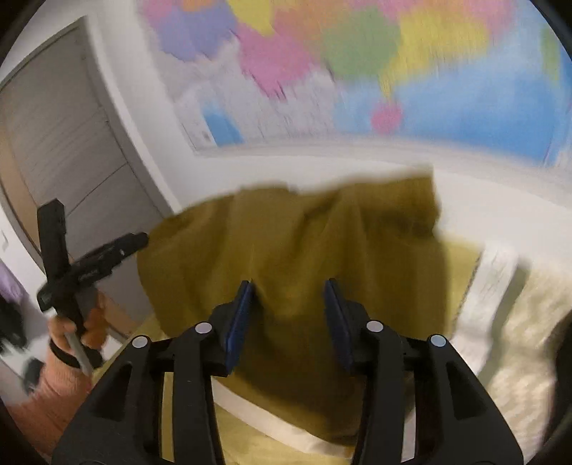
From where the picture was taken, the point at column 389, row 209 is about eighteen centimetres away.
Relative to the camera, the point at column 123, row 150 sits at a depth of eighty-six centimetres.
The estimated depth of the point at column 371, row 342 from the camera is seven centimetres.
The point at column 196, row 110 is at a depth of forty-two centimetres.
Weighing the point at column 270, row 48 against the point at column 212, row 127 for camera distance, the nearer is the point at column 270, row 48.
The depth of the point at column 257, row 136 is thirty-five centimetres.
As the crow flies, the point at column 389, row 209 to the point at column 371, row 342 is fourteen centimetres.
